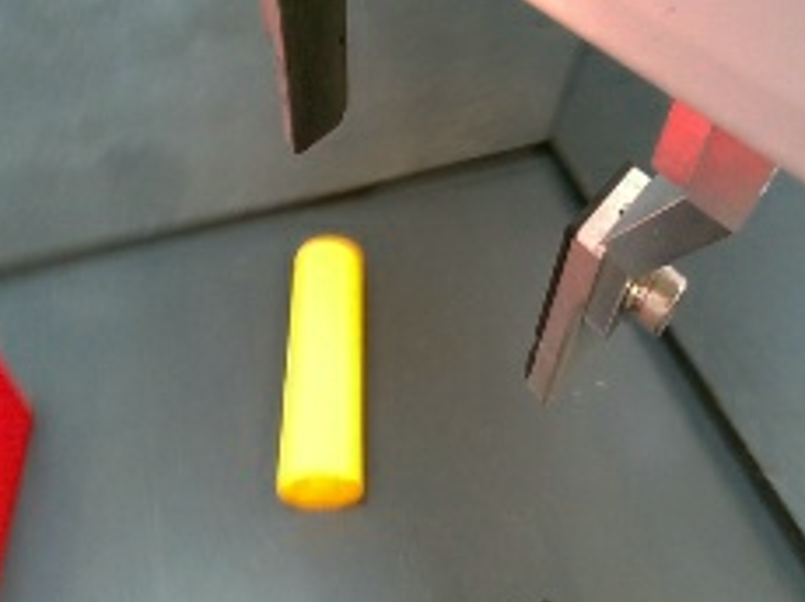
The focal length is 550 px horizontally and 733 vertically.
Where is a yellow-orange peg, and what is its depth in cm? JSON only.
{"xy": [323, 432], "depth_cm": 22.0}
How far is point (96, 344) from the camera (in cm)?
26.9
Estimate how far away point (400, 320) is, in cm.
28.1
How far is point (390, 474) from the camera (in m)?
0.239
